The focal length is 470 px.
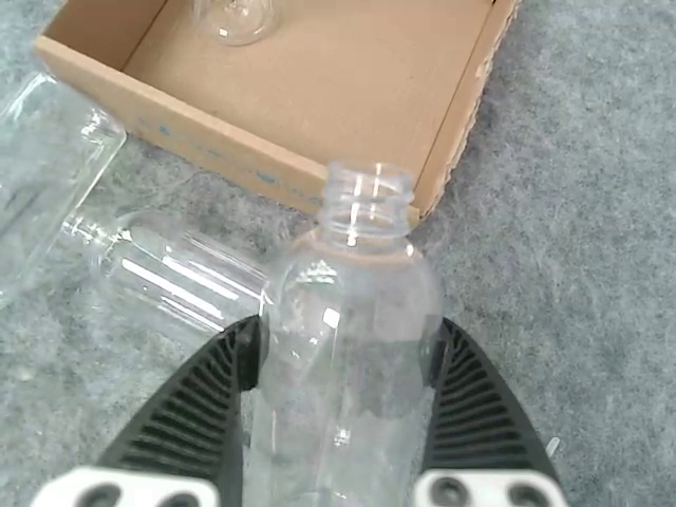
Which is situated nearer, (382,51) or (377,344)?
(377,344)

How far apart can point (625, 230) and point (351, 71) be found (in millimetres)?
168

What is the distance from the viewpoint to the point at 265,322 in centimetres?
13.6

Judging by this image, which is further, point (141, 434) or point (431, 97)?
point (431, 97)

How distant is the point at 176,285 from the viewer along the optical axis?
22.1 centimetres

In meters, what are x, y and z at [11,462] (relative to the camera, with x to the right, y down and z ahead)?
(-0.134, 0.083, 0.188)

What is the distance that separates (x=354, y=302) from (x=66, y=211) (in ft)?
0.516

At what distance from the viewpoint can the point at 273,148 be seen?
0.613 feet

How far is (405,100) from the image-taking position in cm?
24.7

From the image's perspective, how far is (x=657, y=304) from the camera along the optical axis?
24.8cm

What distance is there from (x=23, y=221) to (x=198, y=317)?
0.087 meters

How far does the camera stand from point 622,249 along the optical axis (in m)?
0.251

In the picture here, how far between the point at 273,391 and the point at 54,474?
119mm

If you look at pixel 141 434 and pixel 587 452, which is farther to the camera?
pixel 587 452

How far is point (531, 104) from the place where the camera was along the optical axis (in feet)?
0.880

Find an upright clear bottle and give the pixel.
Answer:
[354, 286]

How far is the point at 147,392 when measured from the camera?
202 mm

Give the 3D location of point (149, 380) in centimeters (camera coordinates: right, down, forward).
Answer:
(-8.5, 5.4, 20.5)
